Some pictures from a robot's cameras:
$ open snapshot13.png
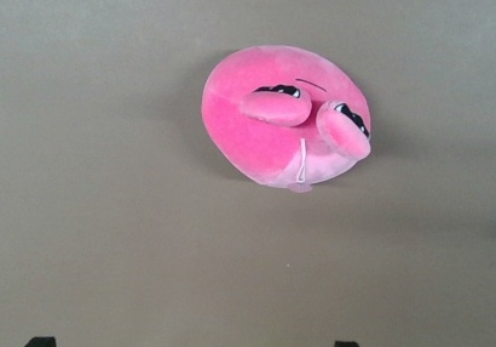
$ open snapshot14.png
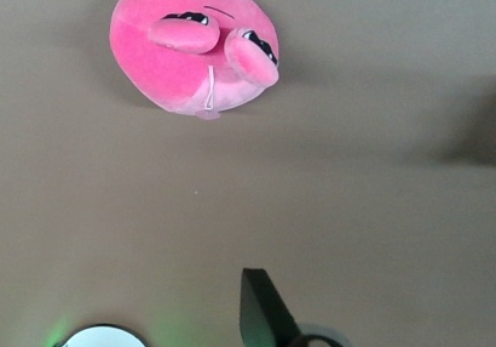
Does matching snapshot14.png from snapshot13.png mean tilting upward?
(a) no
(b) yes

a

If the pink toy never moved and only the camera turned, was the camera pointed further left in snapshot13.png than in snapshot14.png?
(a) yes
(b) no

a

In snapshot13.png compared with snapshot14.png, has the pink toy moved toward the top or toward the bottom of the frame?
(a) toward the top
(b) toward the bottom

b

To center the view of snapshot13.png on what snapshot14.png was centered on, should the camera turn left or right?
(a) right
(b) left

a

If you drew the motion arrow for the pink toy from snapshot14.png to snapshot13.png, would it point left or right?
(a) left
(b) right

b

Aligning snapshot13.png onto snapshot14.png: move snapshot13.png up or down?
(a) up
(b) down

a

